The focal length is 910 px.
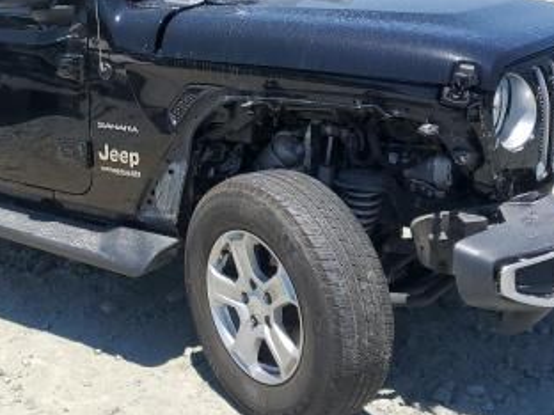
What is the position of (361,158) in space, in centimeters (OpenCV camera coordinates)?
(32, -19, 346)

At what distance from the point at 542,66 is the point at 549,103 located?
0.44 ft

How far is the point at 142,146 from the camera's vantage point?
363 centimetres

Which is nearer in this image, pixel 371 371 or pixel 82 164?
pixel 371 371

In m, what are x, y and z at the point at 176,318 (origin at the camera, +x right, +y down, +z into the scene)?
(-0.47, 0.52, 4.27)

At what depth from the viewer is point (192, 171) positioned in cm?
360

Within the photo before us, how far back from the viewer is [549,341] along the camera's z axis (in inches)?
159

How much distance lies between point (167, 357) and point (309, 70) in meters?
1.50

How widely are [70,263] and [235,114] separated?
186cm

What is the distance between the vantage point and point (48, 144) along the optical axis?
154 inches

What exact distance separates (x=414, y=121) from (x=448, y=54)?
0.91 feet

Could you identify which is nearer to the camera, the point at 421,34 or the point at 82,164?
the point at 421,34

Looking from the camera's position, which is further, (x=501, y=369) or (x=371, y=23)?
(x=501, y=369)

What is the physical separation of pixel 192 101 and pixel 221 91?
0.47ft

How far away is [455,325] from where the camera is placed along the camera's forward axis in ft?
13.6

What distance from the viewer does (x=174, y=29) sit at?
344 cm

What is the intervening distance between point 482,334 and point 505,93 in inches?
55.0

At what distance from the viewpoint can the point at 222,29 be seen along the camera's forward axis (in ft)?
10.9

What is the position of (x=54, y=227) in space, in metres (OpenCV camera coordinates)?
(-0.99, 0.09, 3.96)

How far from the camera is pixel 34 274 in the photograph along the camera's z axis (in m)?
4.78

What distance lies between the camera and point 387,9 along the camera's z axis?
3334 mm
